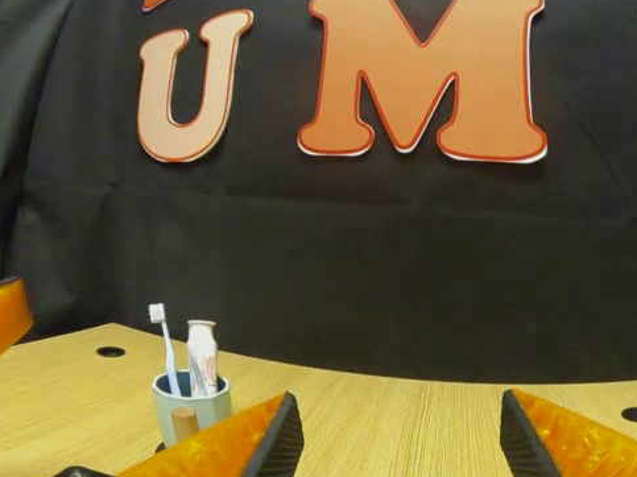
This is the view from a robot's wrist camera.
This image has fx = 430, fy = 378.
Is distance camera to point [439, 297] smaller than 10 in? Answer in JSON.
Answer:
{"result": false}
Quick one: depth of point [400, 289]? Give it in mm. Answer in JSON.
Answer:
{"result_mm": 559}
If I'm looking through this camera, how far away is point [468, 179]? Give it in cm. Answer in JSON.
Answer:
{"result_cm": 49.6}
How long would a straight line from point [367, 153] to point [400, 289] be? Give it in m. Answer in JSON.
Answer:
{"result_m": 0.212}
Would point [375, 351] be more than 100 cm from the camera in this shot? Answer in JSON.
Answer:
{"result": false}
